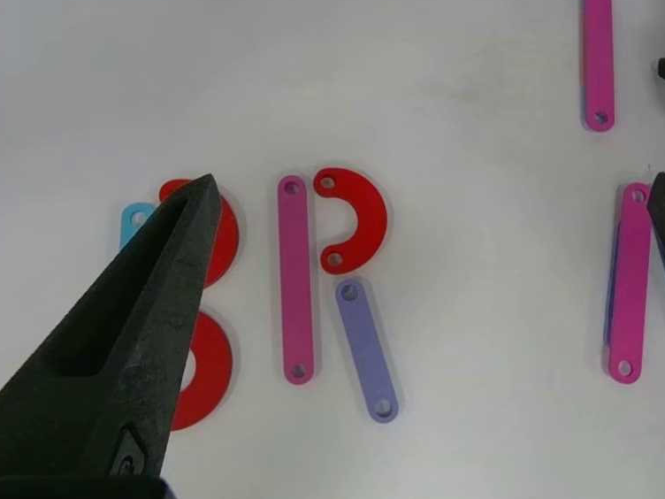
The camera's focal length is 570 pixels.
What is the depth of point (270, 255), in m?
0.359
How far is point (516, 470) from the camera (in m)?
0.336
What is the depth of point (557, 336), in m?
0.359
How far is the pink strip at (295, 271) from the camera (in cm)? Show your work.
Physical size ≈ 13.0 cm
Edges: (292, 175), (299, 384)
Size in the image = √((299 − 292)² + (384 − 175)²) = 209 px
Distance = focal length × physical size / size in the image = 570 × 13.0 / 209 = 35.5 cm
